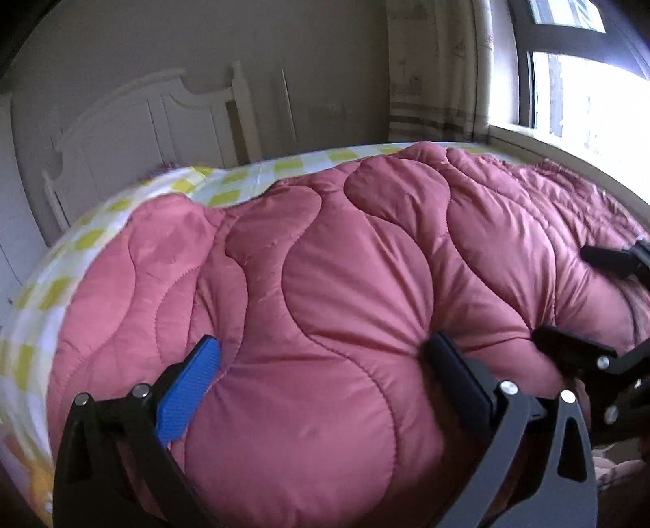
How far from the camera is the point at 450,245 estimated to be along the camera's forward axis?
133 millimetres

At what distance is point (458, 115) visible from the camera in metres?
0.727

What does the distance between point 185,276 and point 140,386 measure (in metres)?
0.095

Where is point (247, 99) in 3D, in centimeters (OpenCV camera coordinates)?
(-44.4, -96.4, 113.6)

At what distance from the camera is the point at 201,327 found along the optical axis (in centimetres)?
12.5

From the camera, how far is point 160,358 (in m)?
0.104

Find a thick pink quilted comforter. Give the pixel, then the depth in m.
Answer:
(325, 285), 0.126 m

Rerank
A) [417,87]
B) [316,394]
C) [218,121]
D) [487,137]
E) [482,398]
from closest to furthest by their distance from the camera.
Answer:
1. [482,398]
2. [316,394]
3. [487,137]
4. [417,87]
5. [218,121]

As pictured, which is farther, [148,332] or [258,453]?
[148,332]

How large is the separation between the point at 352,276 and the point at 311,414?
6.9 cm

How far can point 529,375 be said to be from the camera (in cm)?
8.0

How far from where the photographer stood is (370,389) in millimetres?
94

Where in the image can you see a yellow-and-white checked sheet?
(226, 183)

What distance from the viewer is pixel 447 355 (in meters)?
0.093

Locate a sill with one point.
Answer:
(562,150)

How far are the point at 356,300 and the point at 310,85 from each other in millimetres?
1474

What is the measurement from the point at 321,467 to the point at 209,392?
0.192 feet

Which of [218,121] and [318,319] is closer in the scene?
[318,319]

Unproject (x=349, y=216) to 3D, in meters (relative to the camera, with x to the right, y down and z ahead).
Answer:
(0.014, -0.033, 0.150)

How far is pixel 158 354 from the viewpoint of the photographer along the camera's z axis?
0.106 metres

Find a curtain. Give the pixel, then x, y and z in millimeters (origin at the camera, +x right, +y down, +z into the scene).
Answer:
(430, 70), at (453, -877, 775)
